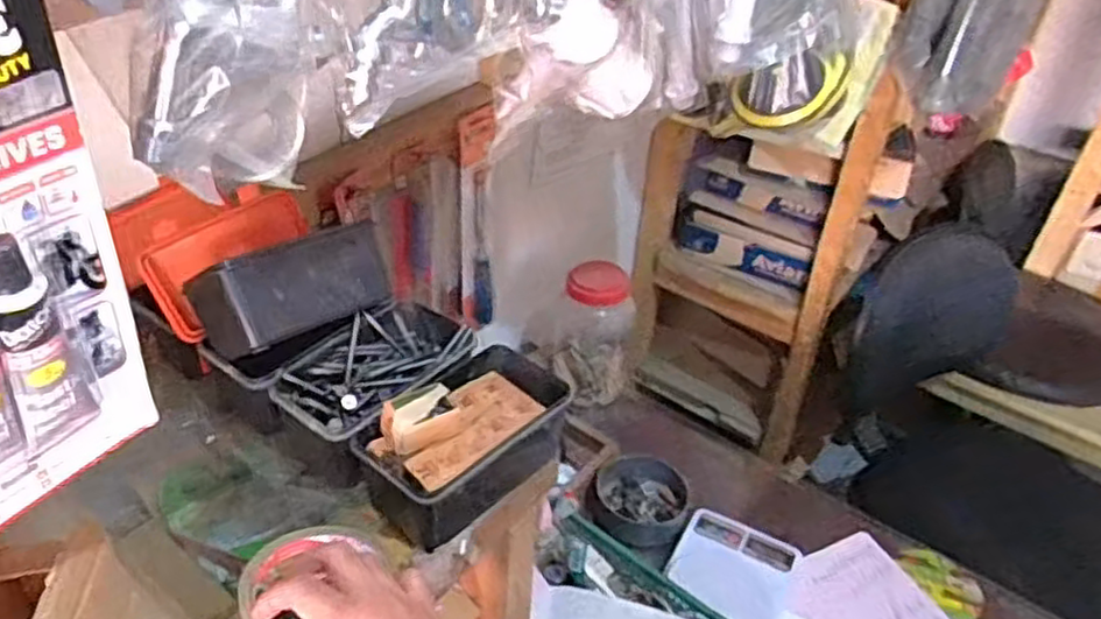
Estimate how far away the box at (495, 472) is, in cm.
55.1
